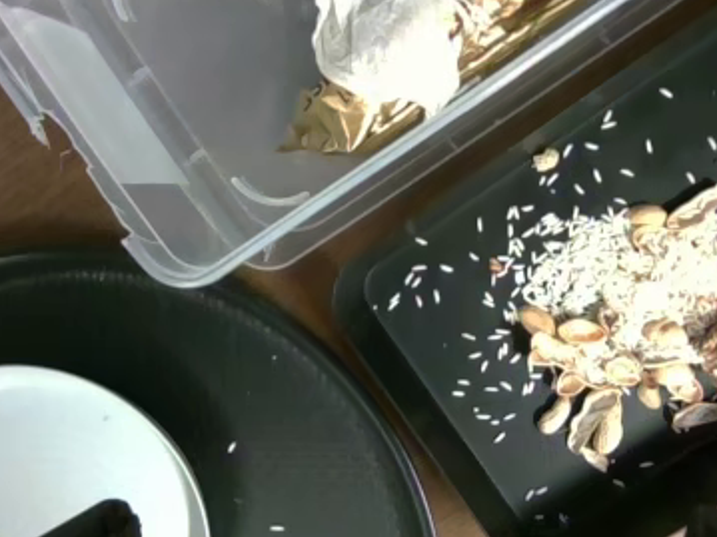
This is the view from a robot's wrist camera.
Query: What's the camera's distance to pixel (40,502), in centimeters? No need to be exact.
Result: 35cm
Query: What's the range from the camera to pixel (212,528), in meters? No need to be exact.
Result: 0.34m
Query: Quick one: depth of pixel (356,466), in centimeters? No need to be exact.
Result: 33cm
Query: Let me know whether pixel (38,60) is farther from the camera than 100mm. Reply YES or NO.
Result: YES
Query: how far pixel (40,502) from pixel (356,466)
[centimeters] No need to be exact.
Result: 17cm
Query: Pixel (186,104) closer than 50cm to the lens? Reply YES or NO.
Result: YES
